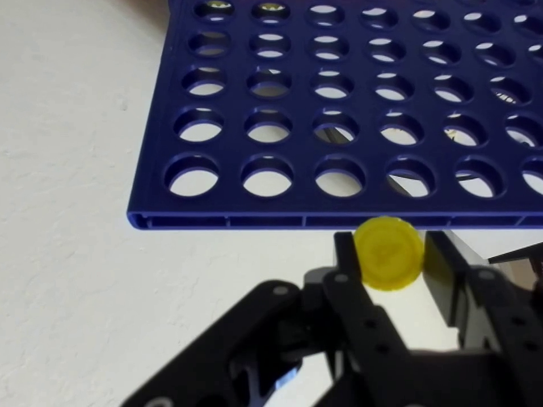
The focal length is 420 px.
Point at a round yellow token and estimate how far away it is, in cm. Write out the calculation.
Position in the image: (388, 244)
Opposite edges: (383, 216), (398, 289)
Span in pixels = sqrt((398 - 383)^2 + (289 - 216)^2) = 75 px
True span: about 2.9 cm
Depth = focal length * true span / span in pixels = 420 * 2.9 / 75 = 16.2 cm
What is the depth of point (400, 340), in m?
0.092
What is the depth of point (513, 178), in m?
0.196
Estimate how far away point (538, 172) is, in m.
0.208
